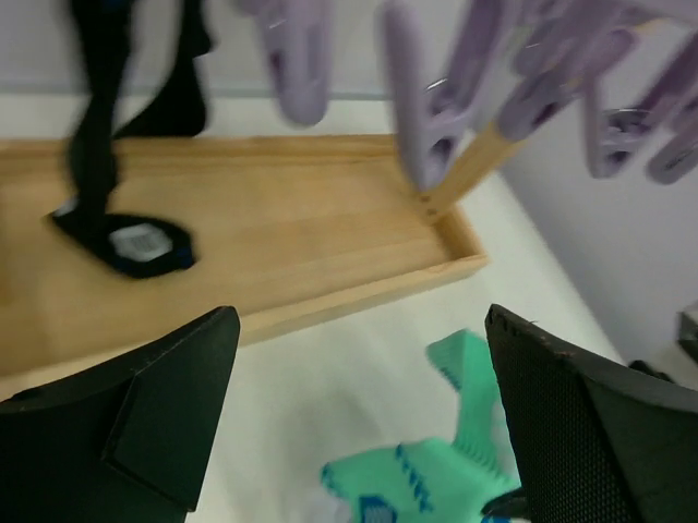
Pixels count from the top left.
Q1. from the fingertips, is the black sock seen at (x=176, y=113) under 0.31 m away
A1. no

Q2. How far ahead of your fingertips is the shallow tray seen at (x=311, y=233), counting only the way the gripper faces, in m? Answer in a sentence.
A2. In the gripper's forward direction, the gap from the tips to the shallow tray seen at (x=311, y=233) measures 0.298 m.

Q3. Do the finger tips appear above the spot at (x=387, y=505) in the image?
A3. Yes.

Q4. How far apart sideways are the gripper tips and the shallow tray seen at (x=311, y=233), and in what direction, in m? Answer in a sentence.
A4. For the fingers to line up with the shallow tray seen at (x=311, y=233), the hand should shift 0.059 m left.

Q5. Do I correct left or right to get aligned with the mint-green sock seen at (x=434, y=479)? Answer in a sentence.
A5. The side of the gripper that the mint-green sock seen at (x=434, y=479) is on is the right.

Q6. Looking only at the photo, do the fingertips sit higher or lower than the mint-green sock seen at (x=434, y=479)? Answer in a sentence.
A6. The fingertips are higher in the photo.

